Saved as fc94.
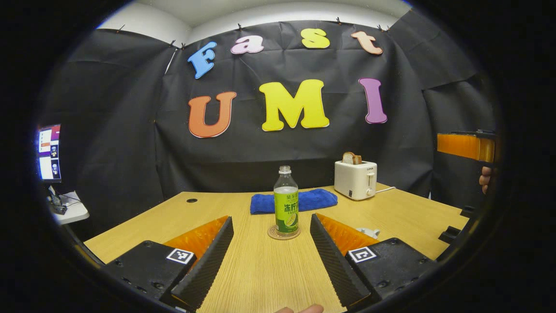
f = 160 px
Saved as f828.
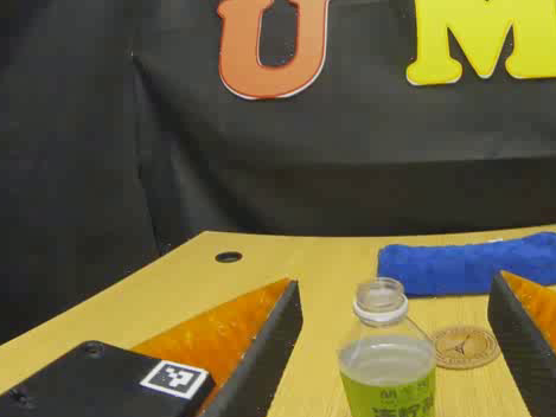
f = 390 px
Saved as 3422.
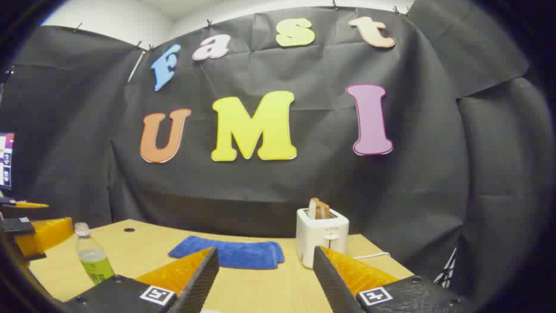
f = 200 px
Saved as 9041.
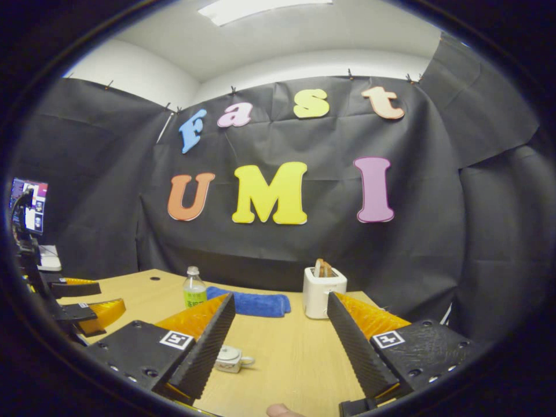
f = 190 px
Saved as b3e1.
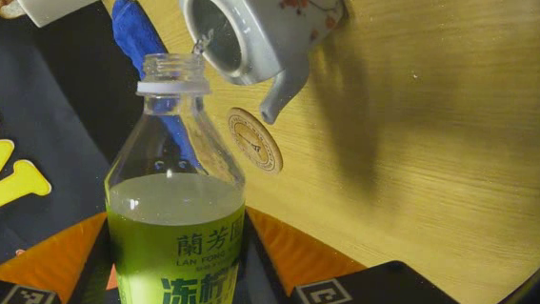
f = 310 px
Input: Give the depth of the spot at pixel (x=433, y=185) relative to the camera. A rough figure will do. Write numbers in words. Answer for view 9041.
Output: fifty-eight centimetres
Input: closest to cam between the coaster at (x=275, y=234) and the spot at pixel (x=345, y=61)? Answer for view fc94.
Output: the coaster at (x=275, y=234)
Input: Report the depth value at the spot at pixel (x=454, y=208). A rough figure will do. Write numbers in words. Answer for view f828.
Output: sixty-six centimetres
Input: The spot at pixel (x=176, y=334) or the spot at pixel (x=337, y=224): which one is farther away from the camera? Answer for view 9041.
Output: the spot at pixel (x=337, y=224)
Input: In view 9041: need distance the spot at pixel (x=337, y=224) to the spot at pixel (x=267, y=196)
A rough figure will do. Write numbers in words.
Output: thirty-three centimetres
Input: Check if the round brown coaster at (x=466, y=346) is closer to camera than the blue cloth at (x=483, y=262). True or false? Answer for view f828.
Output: true
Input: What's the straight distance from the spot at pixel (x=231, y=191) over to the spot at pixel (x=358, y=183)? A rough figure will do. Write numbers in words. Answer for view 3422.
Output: forty-eight centimetres
